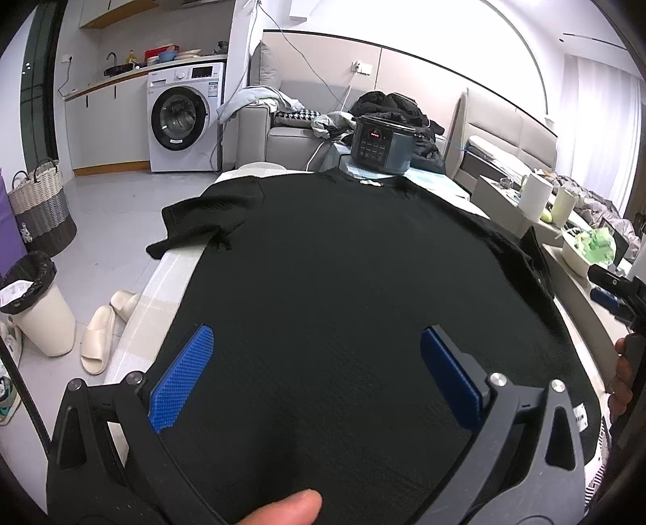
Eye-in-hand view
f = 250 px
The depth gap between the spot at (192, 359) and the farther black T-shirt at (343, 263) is 27 cm.
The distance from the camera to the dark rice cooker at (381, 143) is 102 cm.
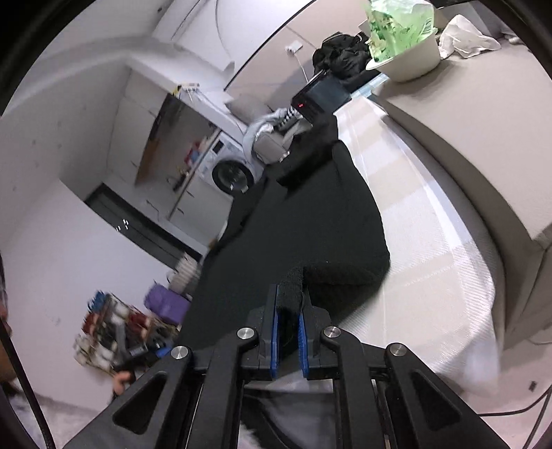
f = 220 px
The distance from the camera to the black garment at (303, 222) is 33 cm.
